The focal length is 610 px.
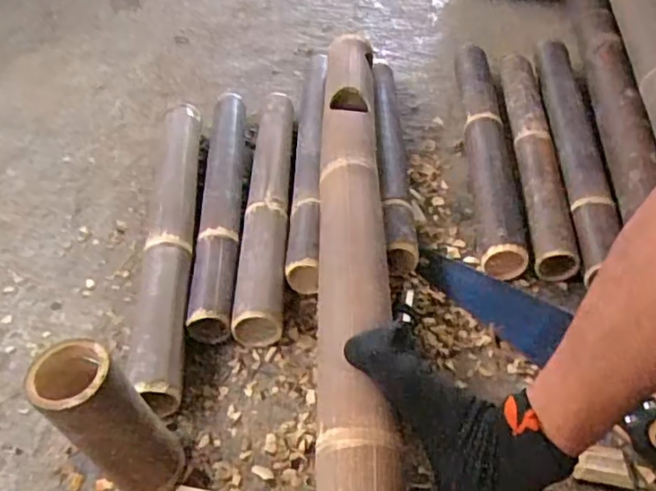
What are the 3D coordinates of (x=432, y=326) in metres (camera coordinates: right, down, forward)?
(0.132, 0.103, 0.767)

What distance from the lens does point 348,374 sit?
1.923 feet

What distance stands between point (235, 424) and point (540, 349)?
0.375 m

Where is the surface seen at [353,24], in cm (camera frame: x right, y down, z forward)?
(5.8, -49.6, 139.5)

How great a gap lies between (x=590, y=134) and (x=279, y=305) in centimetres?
52.5

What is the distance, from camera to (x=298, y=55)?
4.282ft

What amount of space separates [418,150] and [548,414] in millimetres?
605

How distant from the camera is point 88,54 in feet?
4.543

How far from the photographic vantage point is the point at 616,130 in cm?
87.1

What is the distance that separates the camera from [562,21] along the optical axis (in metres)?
1.136

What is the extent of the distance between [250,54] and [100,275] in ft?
2.045

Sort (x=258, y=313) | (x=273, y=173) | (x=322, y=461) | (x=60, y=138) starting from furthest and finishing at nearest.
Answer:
(x=60, y=138) → (x=273, y=173) → (x=258, y=313) → (x=322, y=461)

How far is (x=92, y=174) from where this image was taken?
1.071 meters

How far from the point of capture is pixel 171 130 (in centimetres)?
99.7

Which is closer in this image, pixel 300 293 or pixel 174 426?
pixel 174 426

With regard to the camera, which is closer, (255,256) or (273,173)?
(255,256)

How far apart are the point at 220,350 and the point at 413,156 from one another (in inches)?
18.34

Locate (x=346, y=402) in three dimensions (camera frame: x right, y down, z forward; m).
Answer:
(0.018, 0.147, 0.566)

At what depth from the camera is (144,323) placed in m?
0.730

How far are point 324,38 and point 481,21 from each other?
13.28 inches

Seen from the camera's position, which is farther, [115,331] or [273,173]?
[273,173]

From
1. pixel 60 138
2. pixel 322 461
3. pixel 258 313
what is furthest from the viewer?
pixel 60 138

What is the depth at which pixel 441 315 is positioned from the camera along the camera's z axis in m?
0.779
